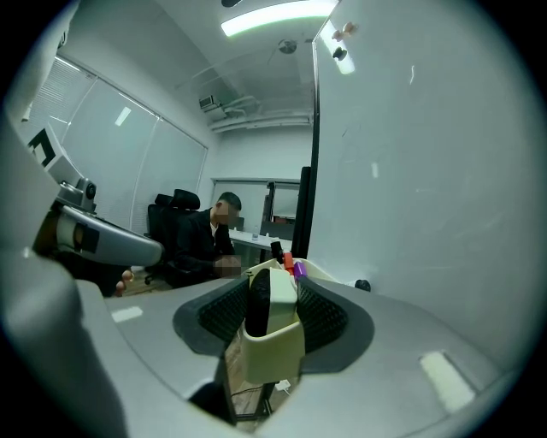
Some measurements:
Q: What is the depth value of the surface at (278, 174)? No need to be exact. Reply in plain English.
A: I'd say 86 inches.
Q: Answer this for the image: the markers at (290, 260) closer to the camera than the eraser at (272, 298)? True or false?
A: False
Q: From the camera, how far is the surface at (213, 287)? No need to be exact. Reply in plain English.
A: Around 3 inches.
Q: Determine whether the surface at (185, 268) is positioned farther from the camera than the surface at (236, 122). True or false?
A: False
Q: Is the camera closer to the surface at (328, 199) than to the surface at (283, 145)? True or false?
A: True
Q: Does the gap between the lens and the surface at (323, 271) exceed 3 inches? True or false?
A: True
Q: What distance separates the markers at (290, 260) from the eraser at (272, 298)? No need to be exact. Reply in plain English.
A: roughly 4 inches
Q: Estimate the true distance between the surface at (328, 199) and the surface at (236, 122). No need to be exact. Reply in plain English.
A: 107 inches
